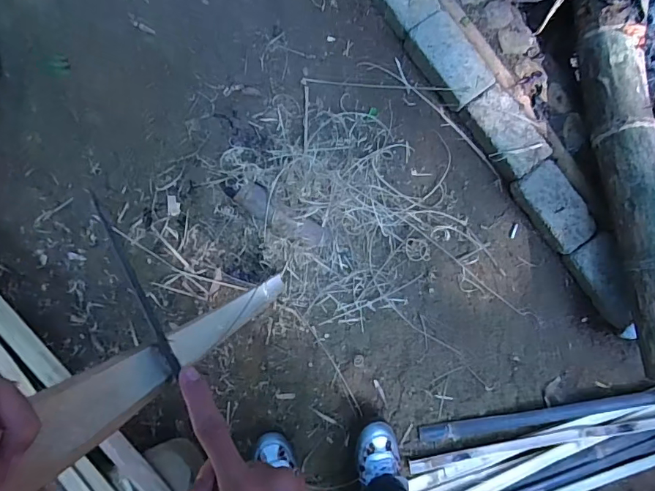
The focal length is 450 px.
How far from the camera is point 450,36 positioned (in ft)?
3.281

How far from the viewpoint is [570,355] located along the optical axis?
3.424ft

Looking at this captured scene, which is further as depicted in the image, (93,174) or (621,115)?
(93,174)

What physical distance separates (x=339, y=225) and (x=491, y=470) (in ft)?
2.155

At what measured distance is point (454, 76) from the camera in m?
0.999

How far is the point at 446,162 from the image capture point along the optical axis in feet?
3.475

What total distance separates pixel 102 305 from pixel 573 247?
105.2 centimetres

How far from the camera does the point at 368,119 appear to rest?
105.6cm

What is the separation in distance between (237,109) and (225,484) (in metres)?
0.914

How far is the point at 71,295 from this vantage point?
39.72 inches

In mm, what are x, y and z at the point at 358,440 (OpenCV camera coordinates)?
(68, 422, 973)

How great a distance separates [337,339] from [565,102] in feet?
2.505

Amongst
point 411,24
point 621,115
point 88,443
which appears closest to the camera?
point 88,443

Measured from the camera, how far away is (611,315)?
1010 millimetres

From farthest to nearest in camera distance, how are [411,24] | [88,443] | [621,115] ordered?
1. [411,24]
2. [621,115]
3. [88,443]

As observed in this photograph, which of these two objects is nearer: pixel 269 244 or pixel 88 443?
pixel 88 443

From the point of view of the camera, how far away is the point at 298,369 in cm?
101.7

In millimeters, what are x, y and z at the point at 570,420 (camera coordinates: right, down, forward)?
(578, 416, 1032)

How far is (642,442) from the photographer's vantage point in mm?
1003

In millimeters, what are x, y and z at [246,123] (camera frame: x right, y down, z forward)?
(-183, -282, 1053)

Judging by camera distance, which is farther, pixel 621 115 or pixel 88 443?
pixel 621 115

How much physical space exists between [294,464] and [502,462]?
47.0cm

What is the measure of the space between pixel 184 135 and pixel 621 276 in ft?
3.341
